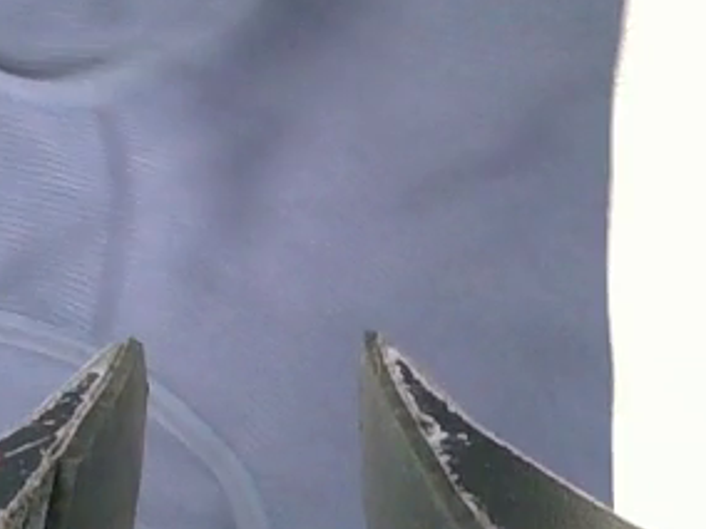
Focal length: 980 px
Say the depth of point (500, 433). No need to be exact. 24 cm
Say the depth of point (677, 520). No need to be exact. 24 cm
Say the depth of point (354, 488). No need to be exact. 25 cm
Say the depth of point (142, 65). No need to be exact. 23 cm
Say the depth of point (187, 80). No need to be exact. 23 cm
Say the depth of point (334, 465). No need to be exact. 24 cm
Please tell me the depth of point (274, 351) as seen from the camera. No need to be exact. 24 cm
